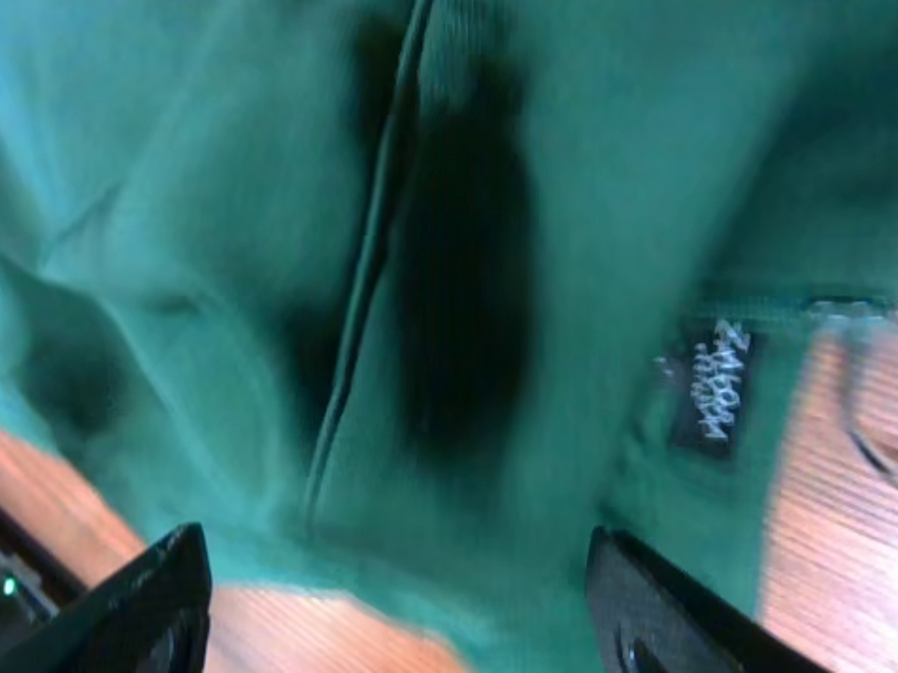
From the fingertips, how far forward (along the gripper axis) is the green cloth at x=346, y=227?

around 76 millimetres

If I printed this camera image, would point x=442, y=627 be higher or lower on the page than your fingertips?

lower

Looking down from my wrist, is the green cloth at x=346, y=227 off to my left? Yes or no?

yes

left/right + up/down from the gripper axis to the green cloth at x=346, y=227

17 millimetres left and 32 millimetres up

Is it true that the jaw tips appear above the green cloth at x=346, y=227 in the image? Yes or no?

no

